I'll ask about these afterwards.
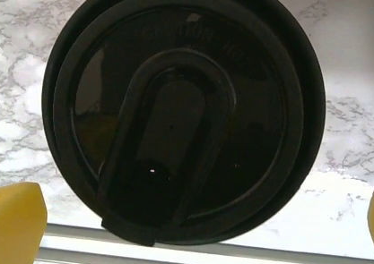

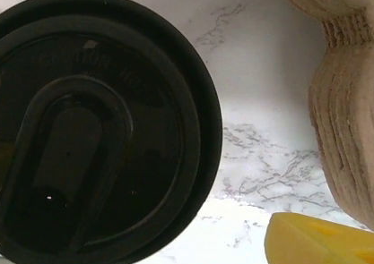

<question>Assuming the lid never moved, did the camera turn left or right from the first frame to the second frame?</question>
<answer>Right</answer>
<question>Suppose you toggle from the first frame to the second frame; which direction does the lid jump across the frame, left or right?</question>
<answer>Left</answer>
